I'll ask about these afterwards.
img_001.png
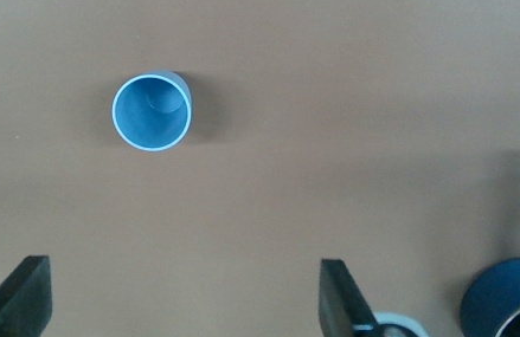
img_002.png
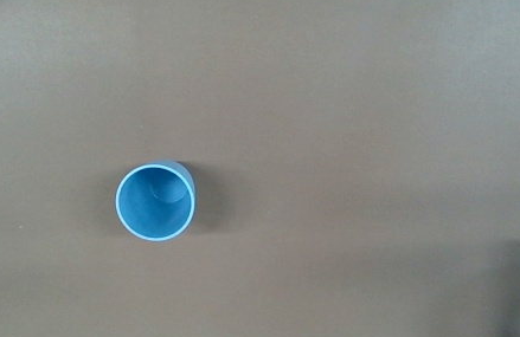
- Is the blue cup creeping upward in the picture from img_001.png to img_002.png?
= no
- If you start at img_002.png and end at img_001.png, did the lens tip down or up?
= down
